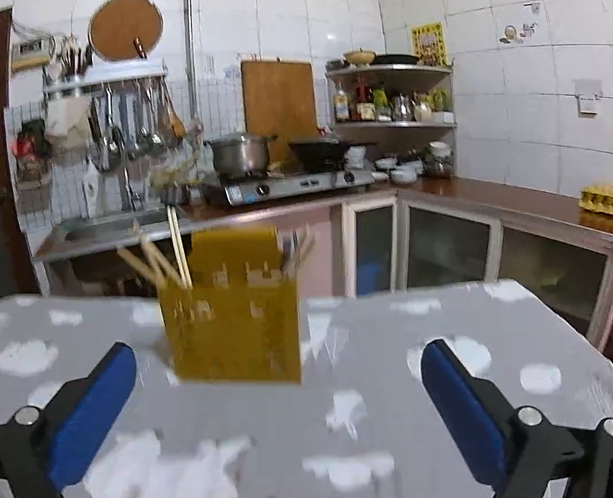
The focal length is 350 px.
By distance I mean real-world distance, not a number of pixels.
### Find the distance between pixel (394, 459) and pixel (430, 95). Tell me briefly.
203 centimetres

### What's the camera depth reading for pixel (71, 58)? Tell me briefly.
Around 111 centimetres.

### Work out how far pixel (100, 123) is from pixel (71, 58). Tell me briefly.
Roughly 35 centimetres in a straight line.

### How far does the camera sit from pixel (243, 374)? Answer in a sentence.
I'd estimate 39 centimetres.

